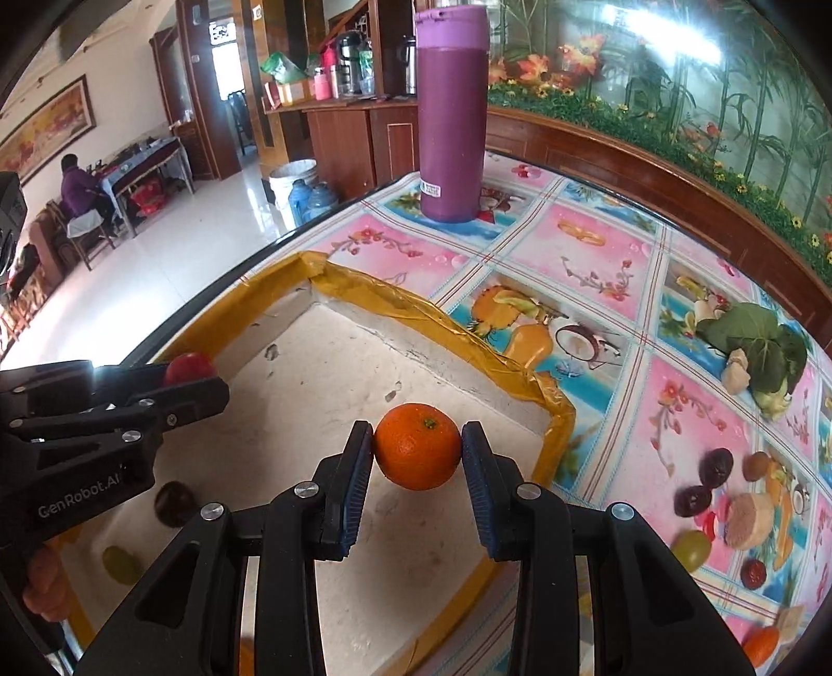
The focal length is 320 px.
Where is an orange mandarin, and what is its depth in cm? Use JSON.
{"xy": [417, 447], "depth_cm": 10.4}
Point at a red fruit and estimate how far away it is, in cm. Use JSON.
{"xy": [189, 367], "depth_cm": 12.8}
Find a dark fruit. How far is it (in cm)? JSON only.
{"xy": [174, 503], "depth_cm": 11.8}
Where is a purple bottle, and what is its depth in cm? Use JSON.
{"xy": [453, 115], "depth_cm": 21.7}
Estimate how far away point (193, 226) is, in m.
2.014
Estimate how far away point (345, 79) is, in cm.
111.7
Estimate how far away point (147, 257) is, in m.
1.824
